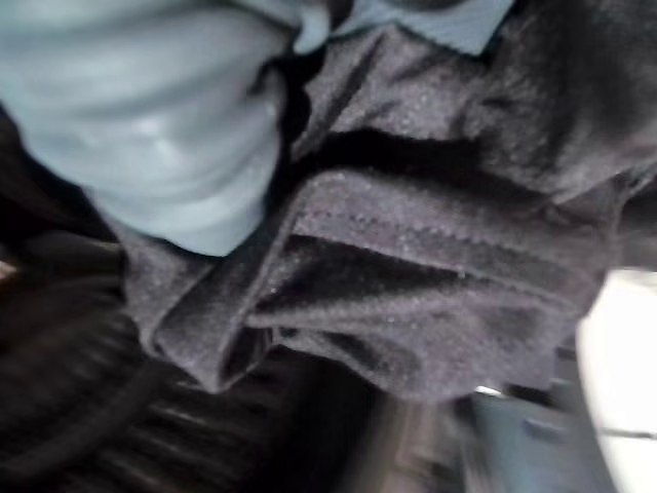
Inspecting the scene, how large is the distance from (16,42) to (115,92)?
1.3 centimetres

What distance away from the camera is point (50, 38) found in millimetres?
42

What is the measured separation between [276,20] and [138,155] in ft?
0.109

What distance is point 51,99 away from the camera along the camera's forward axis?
0.050 meters

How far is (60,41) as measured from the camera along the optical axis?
0.042 metres

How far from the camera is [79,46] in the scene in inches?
1.67

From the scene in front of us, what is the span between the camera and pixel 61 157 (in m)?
0.061

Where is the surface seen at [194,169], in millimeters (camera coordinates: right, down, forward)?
(-22, -17, 61)

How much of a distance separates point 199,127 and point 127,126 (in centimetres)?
1.1

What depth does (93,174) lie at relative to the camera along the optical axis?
0.062 m

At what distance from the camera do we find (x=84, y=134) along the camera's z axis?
0.183 feet

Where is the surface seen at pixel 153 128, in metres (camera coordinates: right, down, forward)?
(-0.026, -0.022, 0.053)

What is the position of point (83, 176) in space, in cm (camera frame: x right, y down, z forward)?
(-4.5, -1.7, 6.3)

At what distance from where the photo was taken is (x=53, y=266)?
150 millimetres

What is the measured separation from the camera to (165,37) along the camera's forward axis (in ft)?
0.144

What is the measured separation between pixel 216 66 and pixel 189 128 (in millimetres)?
11

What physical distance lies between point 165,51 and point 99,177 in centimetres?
3.0
